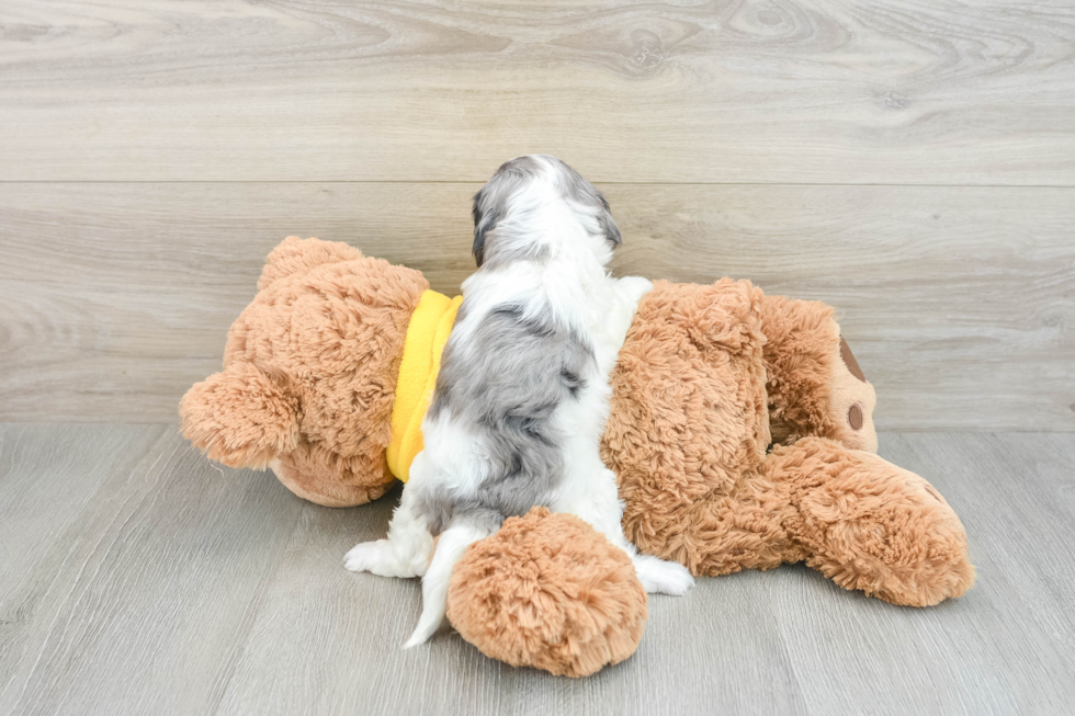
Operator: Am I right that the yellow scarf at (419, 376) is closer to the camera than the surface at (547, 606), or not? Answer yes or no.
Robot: no
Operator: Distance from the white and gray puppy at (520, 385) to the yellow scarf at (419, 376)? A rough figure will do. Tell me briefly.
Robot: Close to 9cm.
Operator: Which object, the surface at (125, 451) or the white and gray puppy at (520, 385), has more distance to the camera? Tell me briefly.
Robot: The surface at (125, 451), I'd say.
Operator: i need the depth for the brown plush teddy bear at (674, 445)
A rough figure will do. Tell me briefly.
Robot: 65cm.
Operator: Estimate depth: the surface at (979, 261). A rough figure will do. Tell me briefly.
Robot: Roughly 79cm.
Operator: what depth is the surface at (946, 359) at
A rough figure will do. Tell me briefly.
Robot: 83cm or so.
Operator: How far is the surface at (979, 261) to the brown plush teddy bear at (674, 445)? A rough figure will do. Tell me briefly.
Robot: Straight line: 32cm.
